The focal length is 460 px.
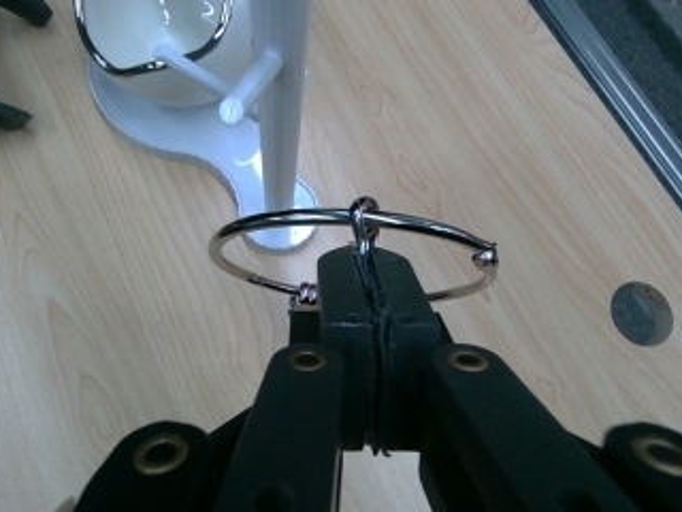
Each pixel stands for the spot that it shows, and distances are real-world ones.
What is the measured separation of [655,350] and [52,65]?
1.694 feet

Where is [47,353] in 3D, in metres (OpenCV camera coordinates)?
(-0.196, 0.065, 0.300)

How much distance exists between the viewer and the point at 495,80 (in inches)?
15.86

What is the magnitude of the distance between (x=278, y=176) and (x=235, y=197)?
0.098m

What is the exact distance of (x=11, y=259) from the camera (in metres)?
0.313

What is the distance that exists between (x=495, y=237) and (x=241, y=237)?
0.193 meters

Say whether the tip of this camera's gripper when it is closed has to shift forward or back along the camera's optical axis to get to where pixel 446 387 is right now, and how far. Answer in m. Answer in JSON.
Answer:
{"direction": "back", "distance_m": 0.045}

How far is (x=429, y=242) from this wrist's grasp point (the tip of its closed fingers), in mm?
251

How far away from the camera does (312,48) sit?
1.281 ft

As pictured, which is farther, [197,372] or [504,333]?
[504,333]

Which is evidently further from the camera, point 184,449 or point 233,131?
point 233,131

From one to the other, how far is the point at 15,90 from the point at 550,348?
0.453m

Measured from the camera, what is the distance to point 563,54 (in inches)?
16.48

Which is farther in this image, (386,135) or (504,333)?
(386,135)

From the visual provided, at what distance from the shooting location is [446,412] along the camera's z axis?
2.62 inches

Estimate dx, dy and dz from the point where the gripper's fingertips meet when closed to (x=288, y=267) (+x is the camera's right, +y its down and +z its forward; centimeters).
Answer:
(-4.2, 0.2, 22.4)

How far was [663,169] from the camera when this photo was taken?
1114 mm

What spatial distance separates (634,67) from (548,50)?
1.002 meters

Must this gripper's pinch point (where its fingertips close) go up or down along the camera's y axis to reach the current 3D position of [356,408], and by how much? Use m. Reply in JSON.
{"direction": "down", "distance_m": 0.021}

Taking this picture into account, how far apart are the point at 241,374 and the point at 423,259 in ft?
0.510

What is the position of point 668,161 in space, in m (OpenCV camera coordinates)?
(0.772, -0.224, 1.125)

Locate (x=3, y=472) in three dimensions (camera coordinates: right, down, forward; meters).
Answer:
(-0.211, 0.135, 0.278)

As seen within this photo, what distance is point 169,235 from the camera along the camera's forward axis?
33.2cm

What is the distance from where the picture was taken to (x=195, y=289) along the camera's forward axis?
0.324 meters

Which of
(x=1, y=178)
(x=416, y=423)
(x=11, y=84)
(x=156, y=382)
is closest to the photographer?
(x=416, y=423)

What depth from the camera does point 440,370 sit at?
7.1 cm

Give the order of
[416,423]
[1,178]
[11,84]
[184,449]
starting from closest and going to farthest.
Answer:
[184,449] → [416,423] → [1,178] → [11,84]
